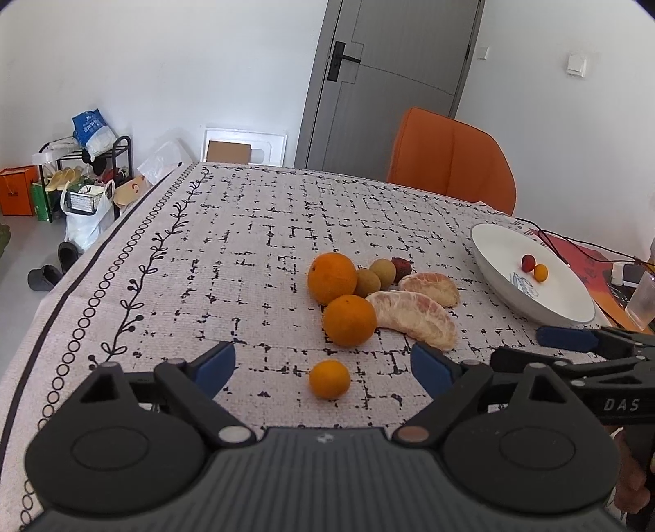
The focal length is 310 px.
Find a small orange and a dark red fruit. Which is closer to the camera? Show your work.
Small orange: pixel (329, 378), depth ~ 17.3 cm
Dark red fruit: pixel (400, 267), depth ~ 29.1 cm
Comparison: 17.3 < 29.1
Answer: small orange
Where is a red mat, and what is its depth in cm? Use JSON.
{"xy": [577, 264], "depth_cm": 50.9}
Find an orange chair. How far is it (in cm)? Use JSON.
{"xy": [450, 163], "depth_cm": 82.9}
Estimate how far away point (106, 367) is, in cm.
7.7
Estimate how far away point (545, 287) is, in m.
0.354
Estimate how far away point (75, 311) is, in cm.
17.6
